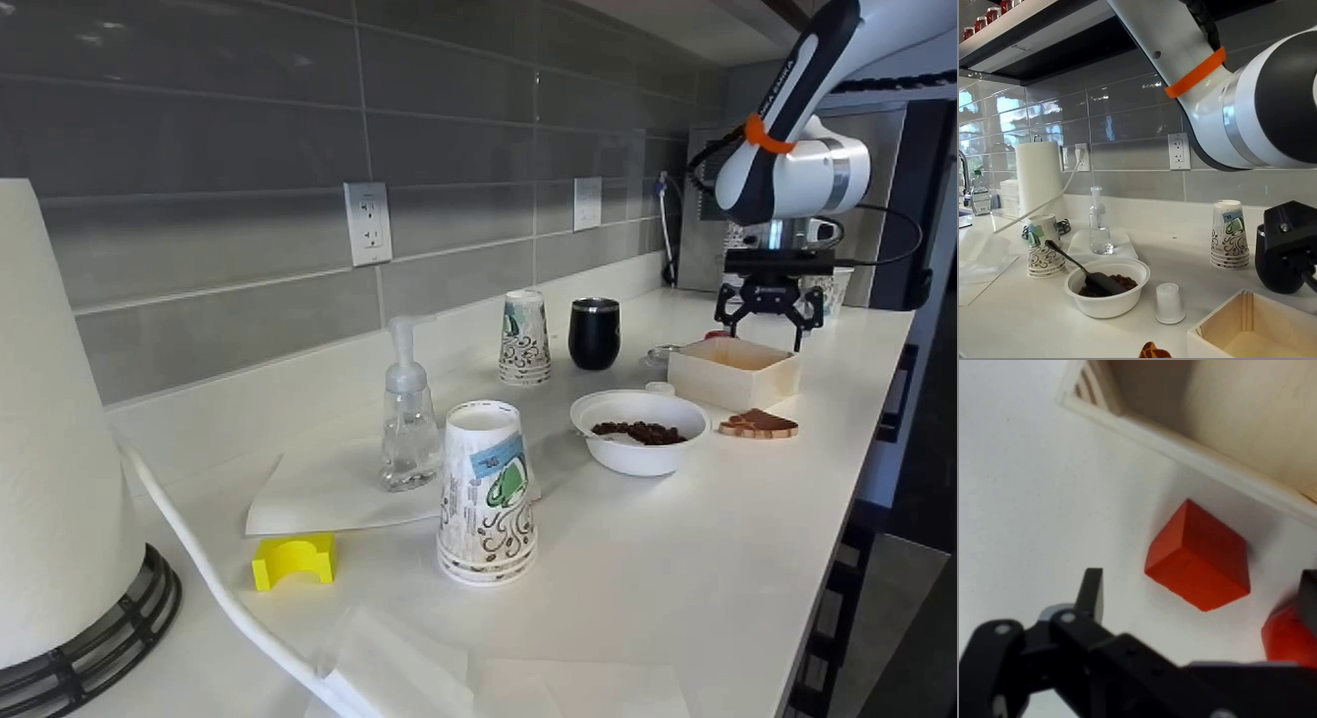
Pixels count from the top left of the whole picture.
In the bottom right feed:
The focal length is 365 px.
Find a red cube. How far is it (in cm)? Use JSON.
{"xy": [1198, 556], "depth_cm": 15.5}
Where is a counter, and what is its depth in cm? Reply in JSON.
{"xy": [1008, 524], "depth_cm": 19.3}
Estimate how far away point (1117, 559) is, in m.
0.198
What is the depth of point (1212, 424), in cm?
16.7
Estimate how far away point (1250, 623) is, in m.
0.212
